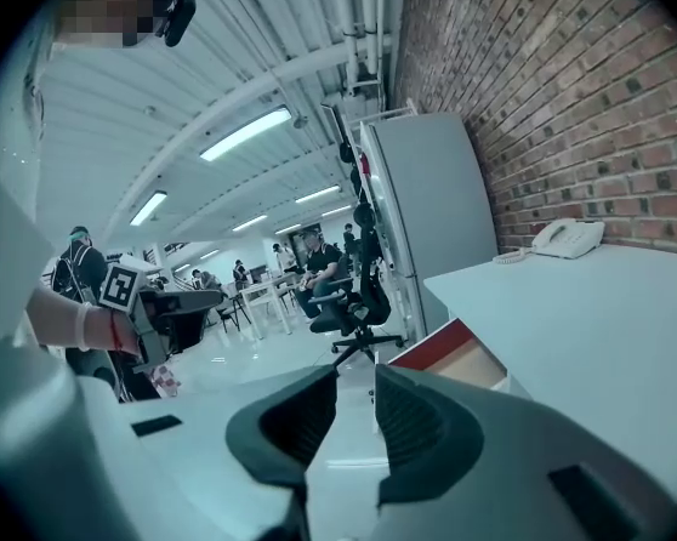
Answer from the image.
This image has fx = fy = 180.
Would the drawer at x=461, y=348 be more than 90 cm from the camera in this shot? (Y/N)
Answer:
N
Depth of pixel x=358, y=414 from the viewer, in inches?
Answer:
~33.6 in
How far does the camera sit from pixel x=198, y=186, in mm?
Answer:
~2799 mm
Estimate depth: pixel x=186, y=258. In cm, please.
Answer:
~416.4 cm
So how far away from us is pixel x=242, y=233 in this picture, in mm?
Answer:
~3927 mm
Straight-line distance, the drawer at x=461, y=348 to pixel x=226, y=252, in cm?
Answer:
~466.7 cm
